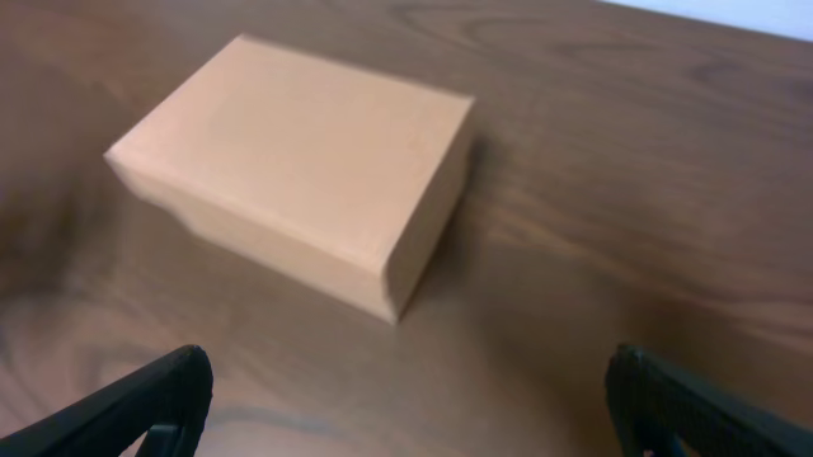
**Question:** In which direction and by how much should the end effector translate sideways to align with the box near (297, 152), in centimetres?
**Answer:** 6.5 cm left, approximately.

**Question:** Robot self-check: advance 30 cm in gripper direction; still short of the box?
**Answer:** No

**Question:** How far above or below the gripper's pointing line does the box sit in the in-hand camera, in centimetres?
**Answer:** Should be 0.8 cm up.

